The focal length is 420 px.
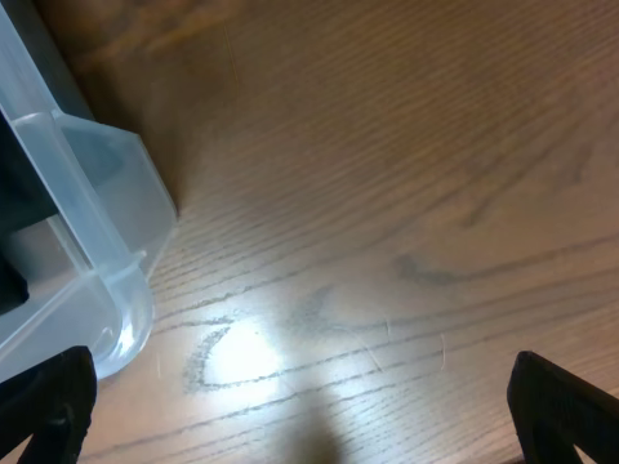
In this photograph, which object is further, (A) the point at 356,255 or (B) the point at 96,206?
(A) the point at 356,255

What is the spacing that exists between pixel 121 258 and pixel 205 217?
0.427ft

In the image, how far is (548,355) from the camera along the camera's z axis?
12.27 inches

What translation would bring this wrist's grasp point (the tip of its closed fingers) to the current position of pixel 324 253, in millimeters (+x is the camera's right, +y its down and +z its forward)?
(12, -20, 187)

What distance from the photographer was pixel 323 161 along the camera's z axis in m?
0.267

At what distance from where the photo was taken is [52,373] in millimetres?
79

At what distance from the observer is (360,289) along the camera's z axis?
0.290 meters

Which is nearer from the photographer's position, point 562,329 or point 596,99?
point 596,99

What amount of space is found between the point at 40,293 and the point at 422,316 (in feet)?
0.860

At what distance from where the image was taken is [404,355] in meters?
0.304

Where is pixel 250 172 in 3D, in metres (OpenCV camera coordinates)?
(-0.037, -0.038, 0.266)

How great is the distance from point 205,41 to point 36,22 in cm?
9.7

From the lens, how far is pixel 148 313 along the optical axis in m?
0.149

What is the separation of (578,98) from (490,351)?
0.181 m

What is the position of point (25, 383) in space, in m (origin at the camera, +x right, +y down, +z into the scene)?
(-0.050, 0.027, 0.073)

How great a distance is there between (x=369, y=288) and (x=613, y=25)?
222 millimetres

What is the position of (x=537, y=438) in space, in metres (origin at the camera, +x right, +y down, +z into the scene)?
(0.047, 0.043, 0.086)

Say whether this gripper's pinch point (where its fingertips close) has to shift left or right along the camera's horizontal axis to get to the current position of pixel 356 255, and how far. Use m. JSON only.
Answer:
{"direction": "right", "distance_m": 0.034}

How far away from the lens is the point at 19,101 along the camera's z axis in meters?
0.148

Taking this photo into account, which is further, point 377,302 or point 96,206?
point 377,302

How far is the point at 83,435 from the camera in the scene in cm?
9.1

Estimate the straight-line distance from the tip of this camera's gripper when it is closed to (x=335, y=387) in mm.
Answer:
228

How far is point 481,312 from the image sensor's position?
300 mm

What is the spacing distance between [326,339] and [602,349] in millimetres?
207

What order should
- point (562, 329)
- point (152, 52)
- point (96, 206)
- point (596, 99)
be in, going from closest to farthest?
point (96, 206) → point (152, 52) → point (596, 99) → point (562, 329)

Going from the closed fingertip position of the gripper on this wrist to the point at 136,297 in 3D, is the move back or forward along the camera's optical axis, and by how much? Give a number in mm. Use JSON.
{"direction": "forward", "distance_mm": 50}

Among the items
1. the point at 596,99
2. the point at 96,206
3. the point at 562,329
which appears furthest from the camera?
the point at 562,329
